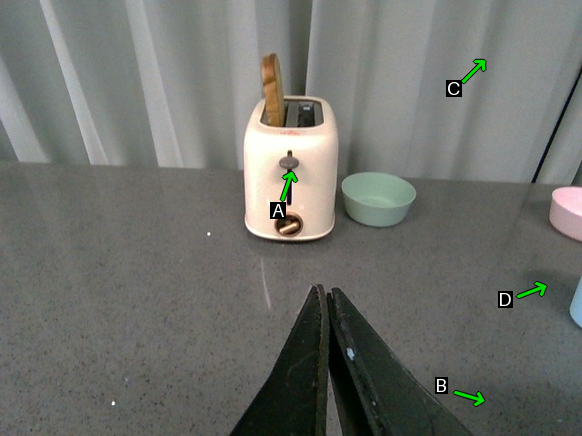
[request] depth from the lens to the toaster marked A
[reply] The estimated depth of the toaster marked A from the camera is 18.0 inches.
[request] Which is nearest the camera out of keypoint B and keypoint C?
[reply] Of keypoint B and keypoint C, the camera is closer to keypoint B.
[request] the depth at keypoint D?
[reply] Keypoint D lies at roughly 18.4 inches from the camera.
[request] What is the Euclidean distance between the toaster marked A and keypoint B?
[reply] The vector from the toaster marked A to keypoint B has a length of 12.4 inches.
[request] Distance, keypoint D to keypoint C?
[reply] Keypoint D and keypoint C sit about 15.5 inches from each other.
